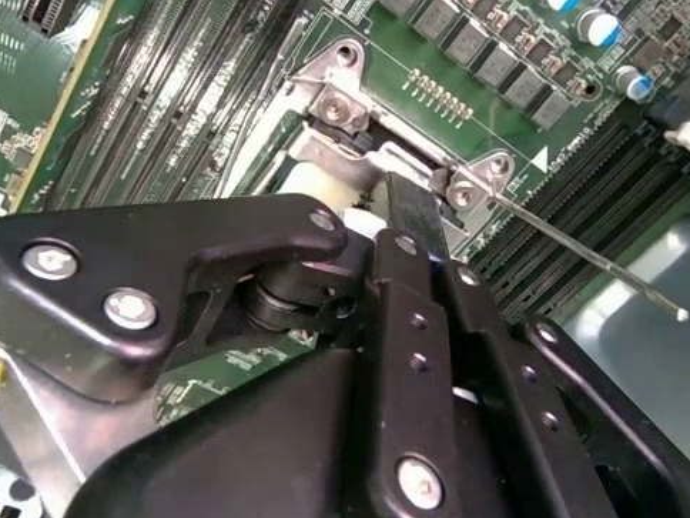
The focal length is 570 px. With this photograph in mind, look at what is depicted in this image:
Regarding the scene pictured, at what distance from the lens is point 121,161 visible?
0.16 meters

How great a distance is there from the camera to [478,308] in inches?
4.51

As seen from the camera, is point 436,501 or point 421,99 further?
point 421,99

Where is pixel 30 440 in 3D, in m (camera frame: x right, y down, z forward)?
(-0.038, 0.022, 0.068)

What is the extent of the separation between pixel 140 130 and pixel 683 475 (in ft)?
0.49

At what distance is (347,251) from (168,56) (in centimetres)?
7.5

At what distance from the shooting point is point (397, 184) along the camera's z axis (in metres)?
0.15

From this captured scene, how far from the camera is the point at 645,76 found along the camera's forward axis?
14.8 cm

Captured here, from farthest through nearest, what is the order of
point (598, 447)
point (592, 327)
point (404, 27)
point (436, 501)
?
point (592, 327) > point (404, 27) > point (598, 447) > point (436, 501)

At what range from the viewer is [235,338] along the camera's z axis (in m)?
0.11

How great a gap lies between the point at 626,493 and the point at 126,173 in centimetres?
14.6

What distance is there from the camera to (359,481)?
6.2cm

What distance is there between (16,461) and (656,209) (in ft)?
0.58

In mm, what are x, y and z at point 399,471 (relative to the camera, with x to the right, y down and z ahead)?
(6, 23, 63)

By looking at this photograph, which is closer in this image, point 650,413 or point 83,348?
point 83,348

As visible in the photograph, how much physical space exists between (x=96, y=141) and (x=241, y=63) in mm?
47

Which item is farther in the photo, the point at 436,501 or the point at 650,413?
the point at 650,413

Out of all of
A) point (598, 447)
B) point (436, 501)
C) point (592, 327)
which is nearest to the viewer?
point (436, 501)

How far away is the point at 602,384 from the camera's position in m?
0.11

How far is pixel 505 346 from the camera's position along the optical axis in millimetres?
99

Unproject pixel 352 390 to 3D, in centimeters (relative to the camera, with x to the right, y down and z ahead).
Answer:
(0.1, 1.9, 8.1)

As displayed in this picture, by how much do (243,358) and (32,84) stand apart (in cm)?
11.2

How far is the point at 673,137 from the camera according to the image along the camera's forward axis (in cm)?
15.0
